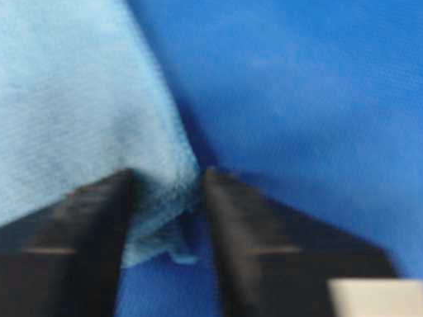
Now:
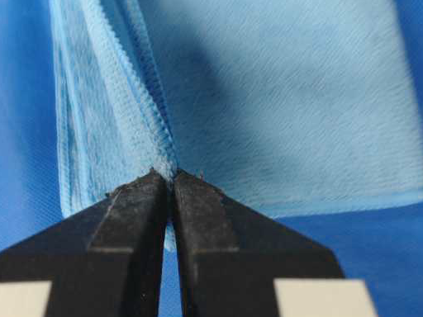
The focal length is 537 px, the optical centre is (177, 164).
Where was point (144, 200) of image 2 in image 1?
on the gripper
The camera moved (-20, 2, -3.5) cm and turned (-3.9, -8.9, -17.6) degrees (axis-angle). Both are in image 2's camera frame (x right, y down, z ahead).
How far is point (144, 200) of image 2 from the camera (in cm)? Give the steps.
In image 1: it moves with the camera, so can't triangulate
Estimated depth ~ 12.1 cm
